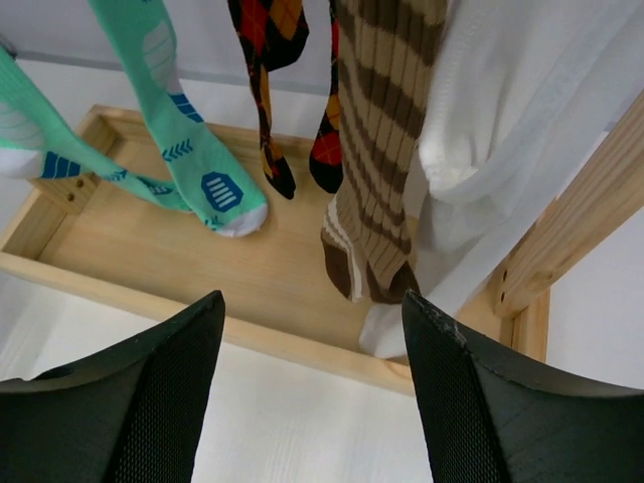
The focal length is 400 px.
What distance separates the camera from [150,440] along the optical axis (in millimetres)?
87

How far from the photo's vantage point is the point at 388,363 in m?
0.33

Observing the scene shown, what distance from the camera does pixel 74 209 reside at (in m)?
0.49

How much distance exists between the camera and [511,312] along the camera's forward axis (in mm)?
365

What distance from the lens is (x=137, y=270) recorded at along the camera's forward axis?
1.492ft

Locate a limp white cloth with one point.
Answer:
(503, 132)

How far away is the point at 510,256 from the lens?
1.190 ft

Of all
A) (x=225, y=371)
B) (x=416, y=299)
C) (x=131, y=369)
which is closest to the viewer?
(x=131, y=369)

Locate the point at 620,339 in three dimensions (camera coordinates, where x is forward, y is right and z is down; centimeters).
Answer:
(36.9, 28.3, 9.0)

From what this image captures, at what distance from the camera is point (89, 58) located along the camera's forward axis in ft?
2.15

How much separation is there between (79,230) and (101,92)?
25.7cm

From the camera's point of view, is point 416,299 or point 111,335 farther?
point 111,335

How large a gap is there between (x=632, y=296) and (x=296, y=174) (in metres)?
0.38

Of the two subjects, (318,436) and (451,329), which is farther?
(318,436)

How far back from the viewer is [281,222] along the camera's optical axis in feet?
1.51

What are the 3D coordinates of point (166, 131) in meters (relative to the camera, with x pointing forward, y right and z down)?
(0.389, -0.154, -0.113)

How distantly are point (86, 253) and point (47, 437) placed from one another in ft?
1.59

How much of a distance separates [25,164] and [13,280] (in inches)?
7.52
